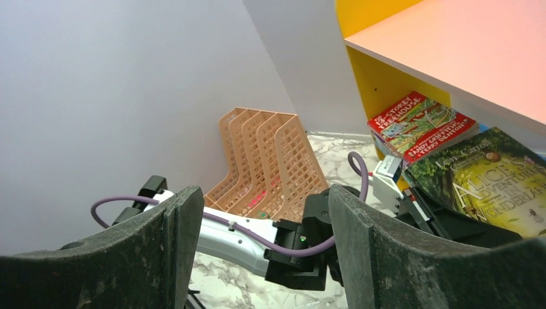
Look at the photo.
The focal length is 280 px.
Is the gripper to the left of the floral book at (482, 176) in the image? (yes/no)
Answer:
Yes
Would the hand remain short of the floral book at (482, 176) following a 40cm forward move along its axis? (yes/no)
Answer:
No
